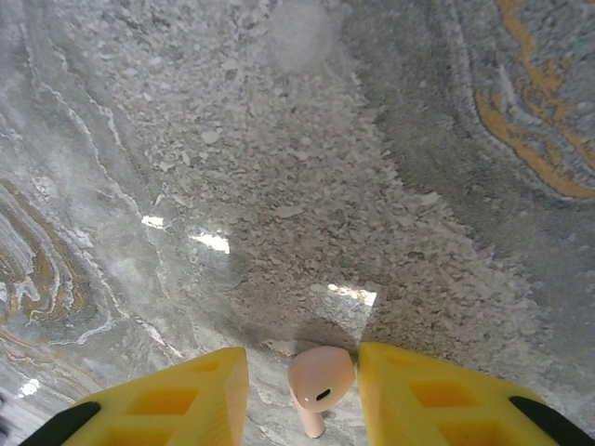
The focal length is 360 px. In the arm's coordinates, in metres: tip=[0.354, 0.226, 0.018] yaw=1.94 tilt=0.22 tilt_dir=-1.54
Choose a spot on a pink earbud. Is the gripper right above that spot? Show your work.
Pink earbud: at (321, 375)
Where the gripper would land: (303, 360)
Error right in the image ≈ 0.005 m
Error up in the image ≈ 0.002 m
Image right, in the arm's axes = (cos(yaw), sin(yaw)) = (cos(1.94), sin(1.94)) = (-0.361, 0.933)
Image up, in the arm's axes = (-sin(yaw), cos(yaw)) = (-0.933, -0.361)
Move = error right × image right + error up × image up = 0.005 × (-0.361, 0.933) + 0.002 × (-0.933, -0.361) = (-0.004, 0.004) m
New position = tip + move = (0.354, 0.226) + (-0.004, 0.004) = (0.350, 0.230) m
Distance to move = √((-0.004)² + 0.004²) = 0.006 m
Lined up (within 0.02 m)? 0.006 < 0.02, so yes
